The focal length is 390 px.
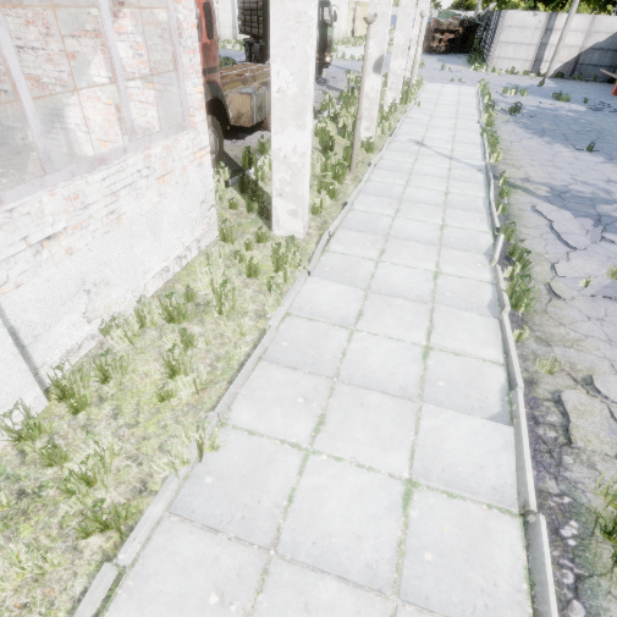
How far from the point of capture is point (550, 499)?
357 cm

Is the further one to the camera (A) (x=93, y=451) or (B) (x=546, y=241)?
(B) (x=546, y=241)

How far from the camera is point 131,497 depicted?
340cm

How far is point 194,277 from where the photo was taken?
6.23 meters

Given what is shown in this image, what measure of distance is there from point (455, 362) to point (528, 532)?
208 cm

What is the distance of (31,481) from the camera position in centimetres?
347

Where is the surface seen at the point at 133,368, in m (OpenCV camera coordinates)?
(-2.06, 0.71, 4.58)

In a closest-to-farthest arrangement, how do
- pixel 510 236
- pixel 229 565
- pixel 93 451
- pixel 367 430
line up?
pixel 229 565, pixel 93 451, pixel 367 430, pixel 510 236

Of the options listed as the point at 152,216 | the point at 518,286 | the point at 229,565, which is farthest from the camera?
the point at 518,286

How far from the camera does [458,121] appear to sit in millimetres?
16282

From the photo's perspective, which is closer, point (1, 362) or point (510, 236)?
point (1, 362)

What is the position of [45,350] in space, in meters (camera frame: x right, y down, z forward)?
(-2.85, 0.46, 4.22)

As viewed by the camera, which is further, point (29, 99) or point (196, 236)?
point (196, 236)

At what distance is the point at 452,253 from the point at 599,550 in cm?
507

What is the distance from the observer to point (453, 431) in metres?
4.08

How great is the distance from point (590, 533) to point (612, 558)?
0.22 m

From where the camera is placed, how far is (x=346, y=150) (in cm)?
1111

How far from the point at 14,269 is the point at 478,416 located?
16.3 ft

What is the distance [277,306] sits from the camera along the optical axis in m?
5.52

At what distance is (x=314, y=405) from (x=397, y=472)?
3.65 ft

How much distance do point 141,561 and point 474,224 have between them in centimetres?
813

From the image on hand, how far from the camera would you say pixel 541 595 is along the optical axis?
2.85 metres

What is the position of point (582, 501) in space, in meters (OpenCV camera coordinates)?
(2.53, 1.80, 3.56)
